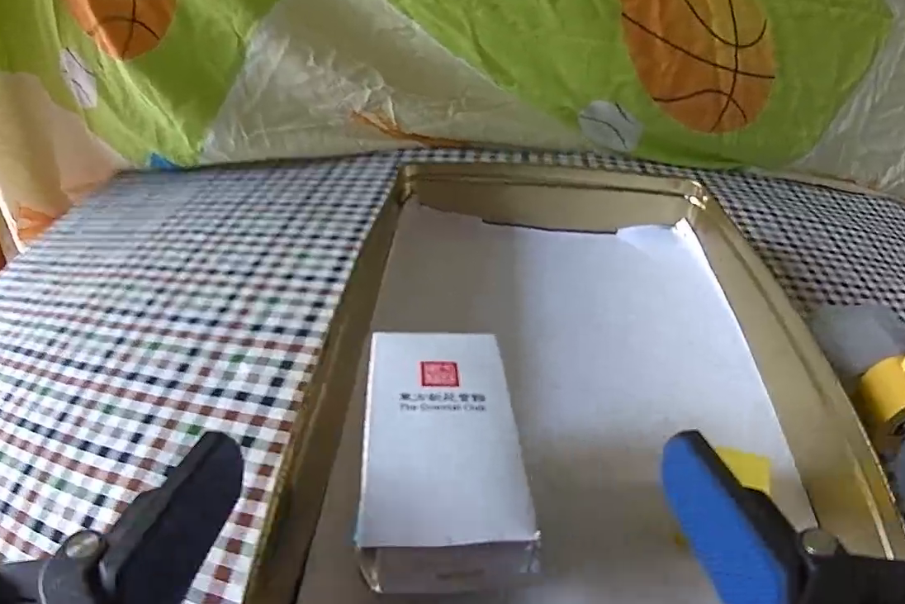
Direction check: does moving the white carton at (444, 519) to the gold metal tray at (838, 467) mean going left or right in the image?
right
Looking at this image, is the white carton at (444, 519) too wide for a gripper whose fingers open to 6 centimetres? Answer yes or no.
no
